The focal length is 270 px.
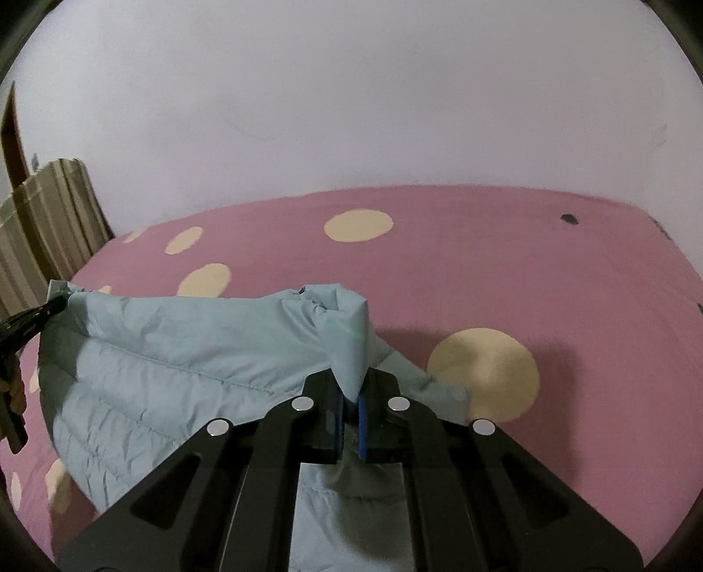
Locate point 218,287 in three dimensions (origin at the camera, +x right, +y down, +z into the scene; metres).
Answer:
(-0.208, 0.004, 0.393)

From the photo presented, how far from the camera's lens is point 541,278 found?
0.955 feet

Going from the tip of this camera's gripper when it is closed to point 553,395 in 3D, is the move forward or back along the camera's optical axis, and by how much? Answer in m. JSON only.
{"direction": "forward", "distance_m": 0.055}

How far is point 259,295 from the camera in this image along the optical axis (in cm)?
35.9

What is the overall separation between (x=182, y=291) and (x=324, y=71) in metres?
0.457

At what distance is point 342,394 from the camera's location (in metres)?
0.092

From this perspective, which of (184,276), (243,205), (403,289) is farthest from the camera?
(243,205)

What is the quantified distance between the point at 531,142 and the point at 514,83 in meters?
0.120

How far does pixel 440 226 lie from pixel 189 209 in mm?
632

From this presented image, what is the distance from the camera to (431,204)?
46.0 cm

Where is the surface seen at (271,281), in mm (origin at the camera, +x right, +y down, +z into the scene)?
(-112, -5, 376)

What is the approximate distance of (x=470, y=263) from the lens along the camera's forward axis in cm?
33.3

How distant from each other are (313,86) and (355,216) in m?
0.261

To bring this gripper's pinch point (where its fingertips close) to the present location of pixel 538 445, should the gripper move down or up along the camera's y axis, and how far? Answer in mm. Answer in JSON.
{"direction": "down", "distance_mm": 99}

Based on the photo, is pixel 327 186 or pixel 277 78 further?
pixel 327 186

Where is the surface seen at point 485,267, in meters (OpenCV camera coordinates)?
(0.176, -0.023, 0.324)

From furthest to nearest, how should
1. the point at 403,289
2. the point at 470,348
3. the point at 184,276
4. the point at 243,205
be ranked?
the point at 243,205 > the point at 184,276 > the point at 403,289 > the point at 470,348

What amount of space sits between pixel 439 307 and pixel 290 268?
21.7 cm

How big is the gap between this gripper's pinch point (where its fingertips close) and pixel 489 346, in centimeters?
18.0

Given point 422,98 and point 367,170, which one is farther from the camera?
point 367,170

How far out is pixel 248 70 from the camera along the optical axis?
1.223 ft

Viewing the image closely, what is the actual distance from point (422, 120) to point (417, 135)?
0.102ft

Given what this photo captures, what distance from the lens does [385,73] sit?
358 mm

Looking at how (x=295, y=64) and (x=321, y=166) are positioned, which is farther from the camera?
(x=321, y=166)

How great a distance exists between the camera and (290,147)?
1.590 ft

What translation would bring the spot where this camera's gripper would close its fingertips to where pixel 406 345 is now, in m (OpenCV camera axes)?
(0.054, 0.024, 0.132)

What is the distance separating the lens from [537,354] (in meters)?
0.220
